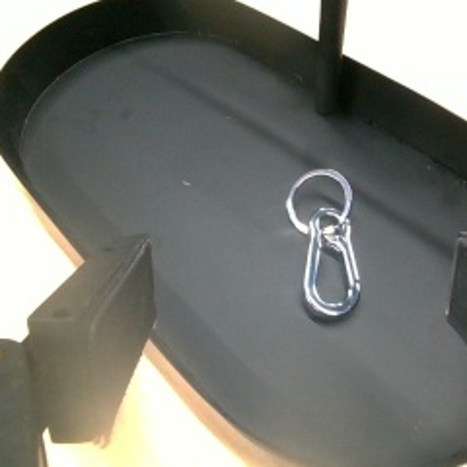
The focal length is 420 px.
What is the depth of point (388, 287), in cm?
17.4
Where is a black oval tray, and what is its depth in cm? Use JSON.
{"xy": [160, 131], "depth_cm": 23.2}
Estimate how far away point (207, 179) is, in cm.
21.1
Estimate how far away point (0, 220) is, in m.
0.209
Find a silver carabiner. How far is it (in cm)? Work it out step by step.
Position in the image: (329, 238)
Opposite edges: (306, 264), (355, 264)
Size in the image = 355 - 306 = 49 px
Physical size: about 2.0 cm
Depth = focal length * physical size / size in the image = 420 * 2.0 / 49 = 17.1 cm
